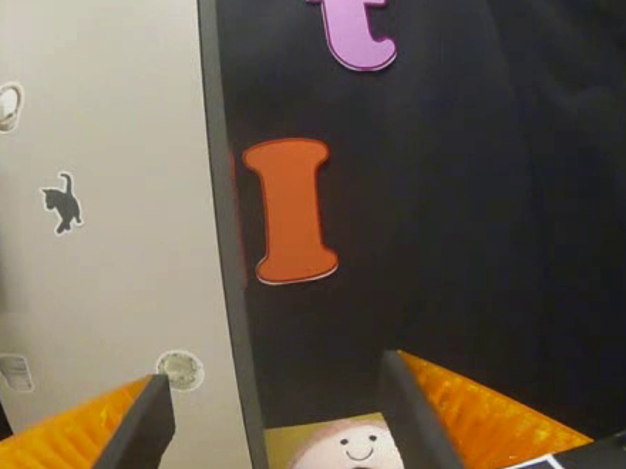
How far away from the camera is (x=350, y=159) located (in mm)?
885

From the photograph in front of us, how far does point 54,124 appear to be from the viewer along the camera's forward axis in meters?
0.333

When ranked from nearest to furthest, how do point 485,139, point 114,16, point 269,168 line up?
point 114,16, point 269,168, point 485,139

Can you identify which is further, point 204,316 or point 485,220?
point 485,220

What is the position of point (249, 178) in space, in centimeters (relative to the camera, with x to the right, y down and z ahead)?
(-11.8, -11.8, 83.5)

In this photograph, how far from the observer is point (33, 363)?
1.132 ft

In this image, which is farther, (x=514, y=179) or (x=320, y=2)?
(x=514, y=179)

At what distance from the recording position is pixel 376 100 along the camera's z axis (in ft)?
2.914

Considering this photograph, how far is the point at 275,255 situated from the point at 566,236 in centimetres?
66.1

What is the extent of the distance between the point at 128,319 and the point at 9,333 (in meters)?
0.120

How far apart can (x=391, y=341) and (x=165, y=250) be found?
709mm

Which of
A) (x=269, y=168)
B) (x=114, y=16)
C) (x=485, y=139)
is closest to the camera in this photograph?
(x=114, y=16)

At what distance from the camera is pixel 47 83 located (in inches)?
12.91

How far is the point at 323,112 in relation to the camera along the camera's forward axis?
86.4 cm

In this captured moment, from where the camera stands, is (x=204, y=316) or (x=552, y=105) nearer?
(x=204, y=316)

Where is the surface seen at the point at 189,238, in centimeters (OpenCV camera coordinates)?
(-10.0, 0.5, 36.4)

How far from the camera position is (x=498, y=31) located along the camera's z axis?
96.2cm

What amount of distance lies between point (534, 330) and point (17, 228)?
1.112 m

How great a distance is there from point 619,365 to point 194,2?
3.654 ft

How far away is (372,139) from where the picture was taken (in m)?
0.892

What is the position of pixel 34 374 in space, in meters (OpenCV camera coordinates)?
(-0.248, 0.157, 0.346)

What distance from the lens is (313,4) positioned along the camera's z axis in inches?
33.30

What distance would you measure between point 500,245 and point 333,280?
40.3 cm
